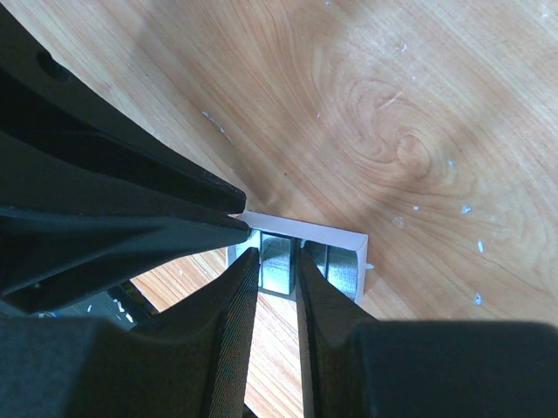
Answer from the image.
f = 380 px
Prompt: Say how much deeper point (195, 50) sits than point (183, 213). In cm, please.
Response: About 2.8 cm.

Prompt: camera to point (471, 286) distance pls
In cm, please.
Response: 13.2 cm.

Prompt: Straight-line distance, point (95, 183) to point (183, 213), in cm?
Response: About 2.8 cm, straight-line.

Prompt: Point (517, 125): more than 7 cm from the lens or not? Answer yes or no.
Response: yes

